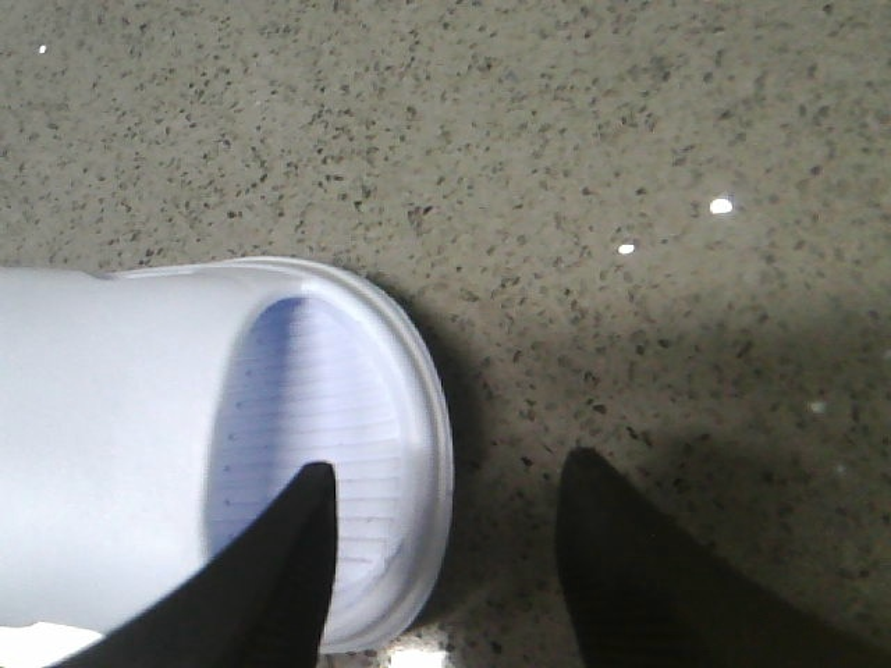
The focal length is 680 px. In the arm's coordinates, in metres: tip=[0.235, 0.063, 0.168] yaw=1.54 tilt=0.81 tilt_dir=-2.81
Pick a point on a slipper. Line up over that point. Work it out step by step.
Slipper: pixel (169, 395)
Where the gripper would land: (528, 526)
Offset right in the picture ≈ -0.068 m
Offset up in the picture ≈ 0.029 m
Picture right, in the arm's axes = (cos(yaw), sin(yaw)) = (cos(1.54), sin(1.54)) = (0.031, 1.000)
Picture up, in the arm's axes = (-sin(yaw), cos(yaw)) = (-1.000, 0.031)
Move = offset right × picture right + offset up × picture up = -0.068 × (0.031, 1.000) + 0.029 × (-1.000, 0.031) = (-0.031, -0.067) m
New position = tip + move = (0.235, 0.063) + (-0.031, -0.067) = (0.204, -0.004) m
Distance to move = √((-0.031)² + (-0.067)²) = 0.074 m
Lined up before moving (within 0.02 m)? 0.074 ≥ 0.02, so no
